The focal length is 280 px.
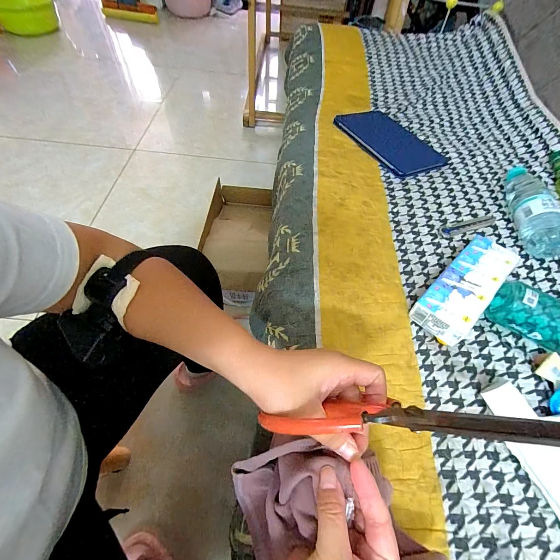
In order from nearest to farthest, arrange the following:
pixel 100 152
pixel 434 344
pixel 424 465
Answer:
pixel 424 465, pixel 434 344, pixel 100 152

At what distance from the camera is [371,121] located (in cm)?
72.7

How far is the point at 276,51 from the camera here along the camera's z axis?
1.848 metres

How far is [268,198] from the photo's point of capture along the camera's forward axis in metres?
0.890

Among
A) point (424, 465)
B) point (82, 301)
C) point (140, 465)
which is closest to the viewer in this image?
point (82, 301)

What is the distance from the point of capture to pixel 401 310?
0.419 meters

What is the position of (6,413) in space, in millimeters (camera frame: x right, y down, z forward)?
(-196, 96, 203)

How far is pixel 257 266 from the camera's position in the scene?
71.8 centimetres

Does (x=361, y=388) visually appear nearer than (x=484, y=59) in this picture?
Yes

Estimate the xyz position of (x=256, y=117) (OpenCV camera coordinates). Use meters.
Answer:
(-0.111, -0.800, 1.367)

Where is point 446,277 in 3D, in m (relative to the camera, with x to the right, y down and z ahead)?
(0.253, -0.004, 0.416)

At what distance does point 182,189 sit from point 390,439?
3.578 ft

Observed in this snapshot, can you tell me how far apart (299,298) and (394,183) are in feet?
1.118

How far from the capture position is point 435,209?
54.4 centimetres

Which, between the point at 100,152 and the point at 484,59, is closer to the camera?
the point at 484,59

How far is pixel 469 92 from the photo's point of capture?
0.868m

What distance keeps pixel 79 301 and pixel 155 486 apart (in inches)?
21.85

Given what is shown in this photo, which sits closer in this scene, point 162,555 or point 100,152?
point 162,555

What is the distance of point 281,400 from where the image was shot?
0.680 feet

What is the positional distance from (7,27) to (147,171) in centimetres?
169.9

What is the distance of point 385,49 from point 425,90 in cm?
25.1

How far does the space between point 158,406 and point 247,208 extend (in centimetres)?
61.3

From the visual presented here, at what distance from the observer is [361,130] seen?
680mm
